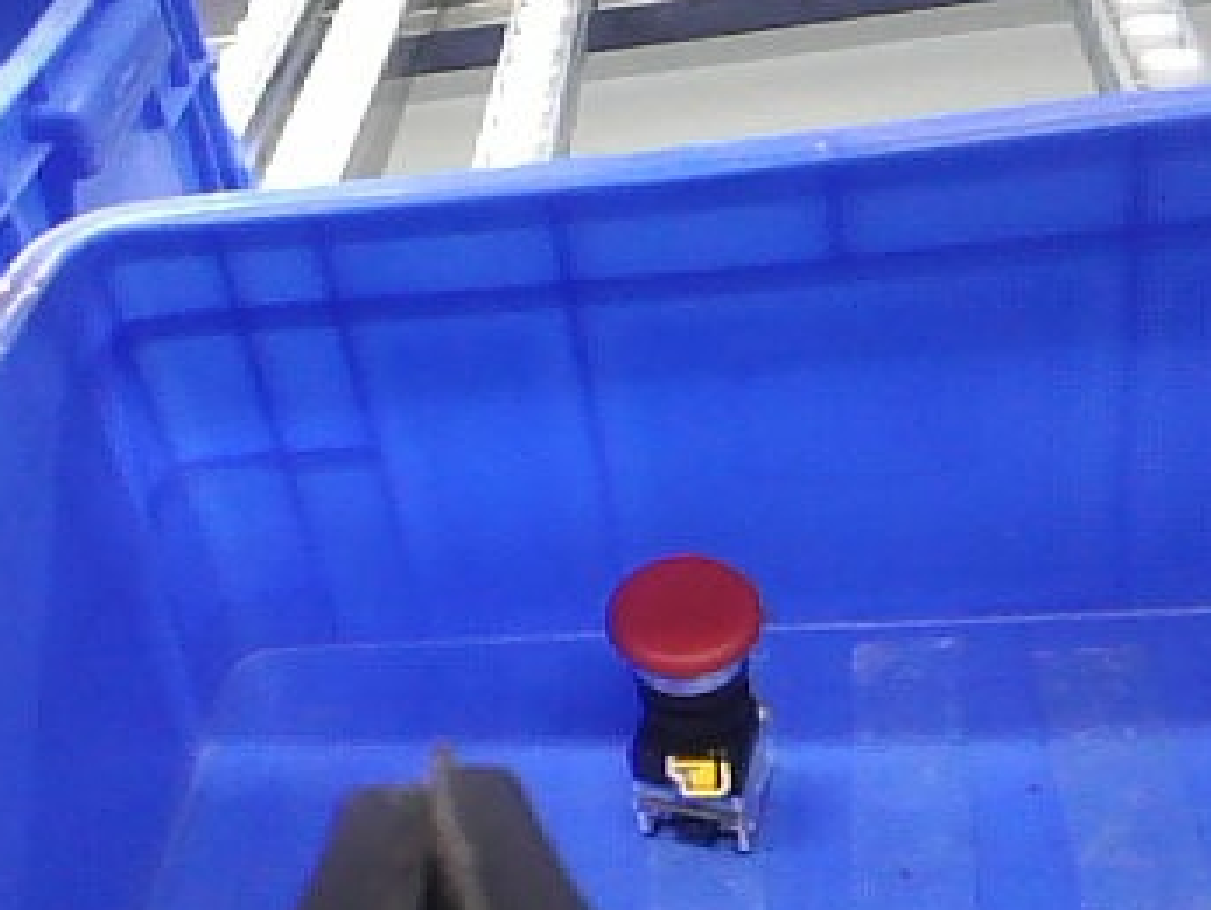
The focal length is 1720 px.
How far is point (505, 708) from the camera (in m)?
0.52
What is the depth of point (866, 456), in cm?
47.6
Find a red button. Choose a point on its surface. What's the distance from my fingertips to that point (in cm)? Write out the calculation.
Where the fingertips would meet: pixel (443, 909), depth: about 11.7 cm
Red button: pixel (684, 614), depth: about 42.9 cm
Ahead = object depth - fingertip depth = 42.9 - 11.7 = 31.2 cm
Right of the fingertips: about 6.8 cm
Down from the fingertips: about 1.2 cm
Distance = sqrt(ahead^2 + right^2 + down^2) = sqrt(31.2^2 + 6.8^2 + 1.2^2) = 32.0 cm
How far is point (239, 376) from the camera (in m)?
0.49
